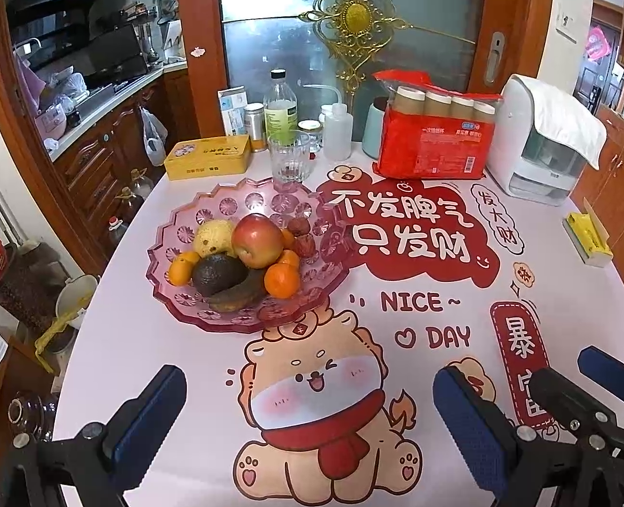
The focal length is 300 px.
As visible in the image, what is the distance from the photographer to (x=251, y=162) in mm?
641

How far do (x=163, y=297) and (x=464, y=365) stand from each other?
39.0 centimetres

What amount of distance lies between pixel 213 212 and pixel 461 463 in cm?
49.8

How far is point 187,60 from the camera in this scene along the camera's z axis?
553 millimetres

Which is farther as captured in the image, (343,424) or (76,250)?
(76,250)

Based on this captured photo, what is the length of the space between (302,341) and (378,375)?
4.09 inches

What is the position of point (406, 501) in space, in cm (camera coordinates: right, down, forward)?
(10.5, 26.2, 22.2)

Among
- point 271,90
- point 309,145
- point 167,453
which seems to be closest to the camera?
point 167,453

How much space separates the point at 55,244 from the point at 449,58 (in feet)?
5.200

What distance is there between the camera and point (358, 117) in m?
0.692

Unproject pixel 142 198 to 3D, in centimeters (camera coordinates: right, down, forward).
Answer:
(-93.3, -32.8, 143.7)

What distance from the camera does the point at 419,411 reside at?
295mm

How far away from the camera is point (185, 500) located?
0.705 ft

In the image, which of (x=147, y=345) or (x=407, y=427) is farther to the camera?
(x=147, y=345)

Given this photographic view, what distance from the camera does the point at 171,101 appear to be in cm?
179.5

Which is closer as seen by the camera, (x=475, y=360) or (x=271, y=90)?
(x=475, y=360)

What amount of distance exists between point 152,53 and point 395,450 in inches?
100.86

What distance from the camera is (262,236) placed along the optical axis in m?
0.356

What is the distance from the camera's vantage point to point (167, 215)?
1.706 feet

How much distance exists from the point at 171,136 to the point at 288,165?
5.786 feet

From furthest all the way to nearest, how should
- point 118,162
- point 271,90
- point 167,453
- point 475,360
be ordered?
point 118,162 → point 271,90 → point 475,360 → point 167,453

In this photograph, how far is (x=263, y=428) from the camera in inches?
11.08

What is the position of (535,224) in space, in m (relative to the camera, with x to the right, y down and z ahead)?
(0.516, -0.082, 0.541)
